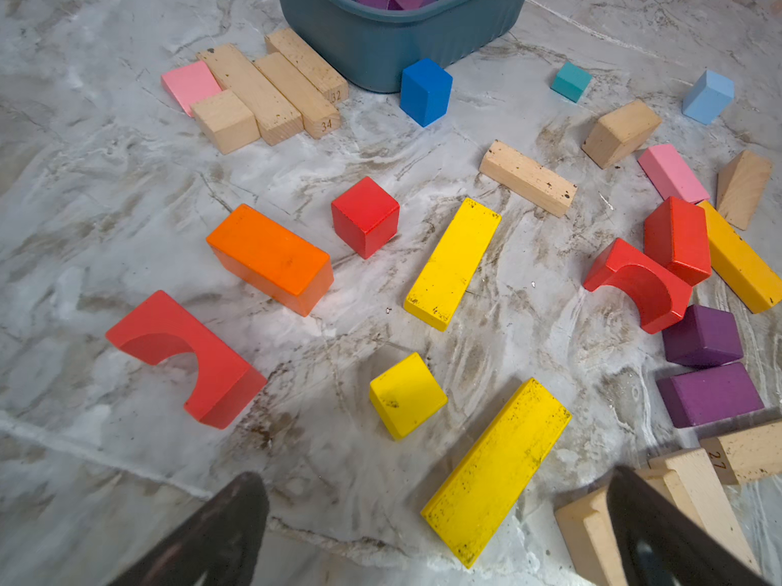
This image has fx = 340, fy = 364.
Is the cube @ column 702, row 336 beyond where the jaws end up after a 0.045 m advance along their pointing direction? yes
With respect to the gripper, is the red arch @ column 636, row 288 located on the left or on the right? right
How far in front of the end effector tip, along its axis, is the bar @ column 710, row 394? In m, please. Just the number. 0.098
